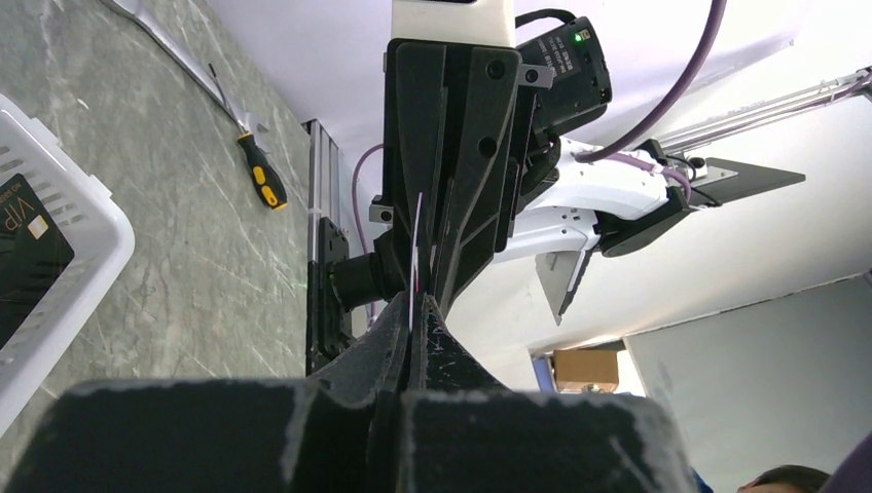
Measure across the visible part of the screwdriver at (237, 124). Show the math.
True span ≈ 15.9 cm
Opposite edges: (208, 66), (280, 209)
Span in pixels = √((280 − 208)² + (209 − 66)²) = 160 px
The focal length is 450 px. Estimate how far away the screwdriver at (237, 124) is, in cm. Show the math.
Distance = focal length × true span ÷ span in pixels = 450 × 15.9 ÷ 160 = 44.7 cm
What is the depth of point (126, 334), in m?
0.278
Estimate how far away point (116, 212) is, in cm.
25.0
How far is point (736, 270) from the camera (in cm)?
205.2
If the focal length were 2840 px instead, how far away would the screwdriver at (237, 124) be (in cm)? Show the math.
Distance = focal length × true span ÷ span in pixels = 2840 × 15.9 ÷ 160 = 282.2 cm
